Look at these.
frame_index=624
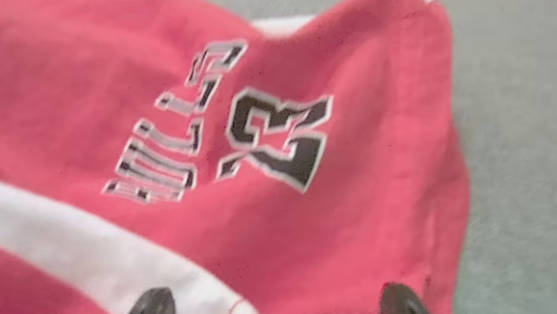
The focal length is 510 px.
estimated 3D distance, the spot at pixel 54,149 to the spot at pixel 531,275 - 138 mm
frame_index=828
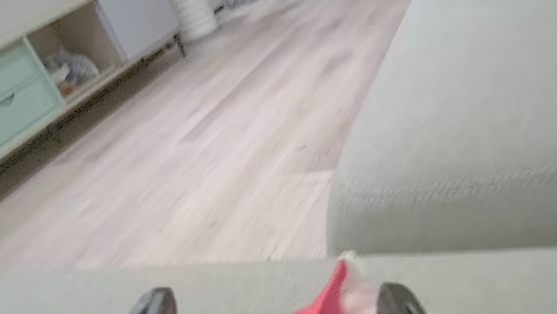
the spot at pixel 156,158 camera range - 1823 mm
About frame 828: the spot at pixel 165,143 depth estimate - 1930 mm
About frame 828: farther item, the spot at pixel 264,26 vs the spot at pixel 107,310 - The spot at pixel 264,26
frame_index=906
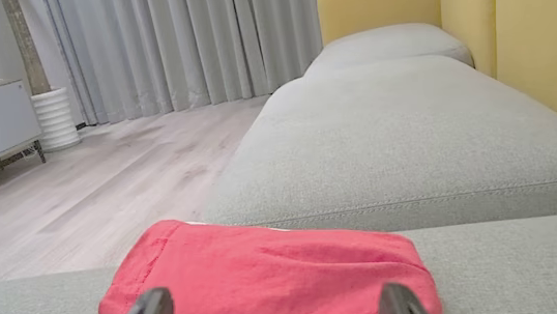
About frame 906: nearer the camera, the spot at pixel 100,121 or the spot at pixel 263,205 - The spot at pixel 263,205
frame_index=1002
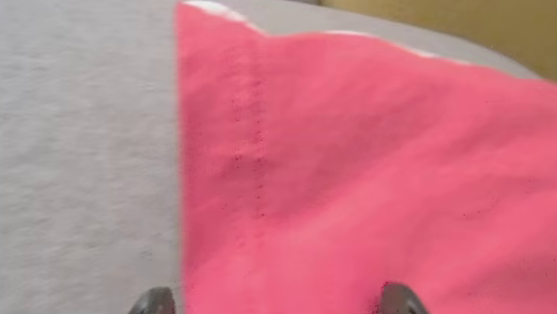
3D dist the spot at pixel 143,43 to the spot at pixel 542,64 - 386 mm
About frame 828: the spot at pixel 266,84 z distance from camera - 2091 mm
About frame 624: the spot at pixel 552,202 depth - 166 mm
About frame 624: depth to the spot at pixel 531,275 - 142 mm
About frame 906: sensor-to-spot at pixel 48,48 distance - 3954 mm
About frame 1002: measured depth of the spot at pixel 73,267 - 115 mm
